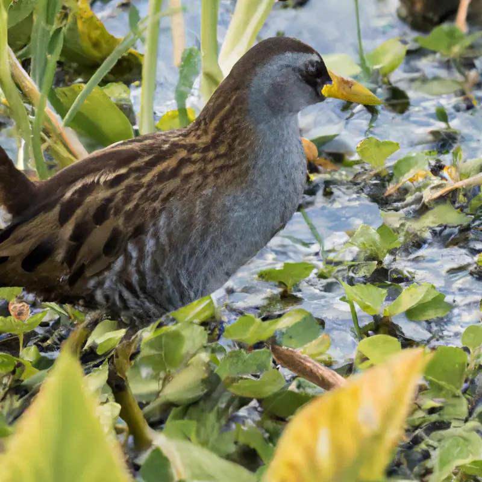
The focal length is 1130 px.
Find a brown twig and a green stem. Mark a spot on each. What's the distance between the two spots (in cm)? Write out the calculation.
Brown twig: pixel (49, 113), depth ≈ 40.6 cm
Green stem: pixel (314, 234), depth ≈ 38.8 cm
Difference in the image plane ≈ 10.4 cm
Depth difference = 40.6 − 38.8 = 1.8 cm
Distance = √(difference in the image plane² + depth difference²) = √(10.4² + 1.8²) = 10.6 cm
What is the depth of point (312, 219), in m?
0.40
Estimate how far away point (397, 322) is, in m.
0.35
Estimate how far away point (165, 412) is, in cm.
32.4
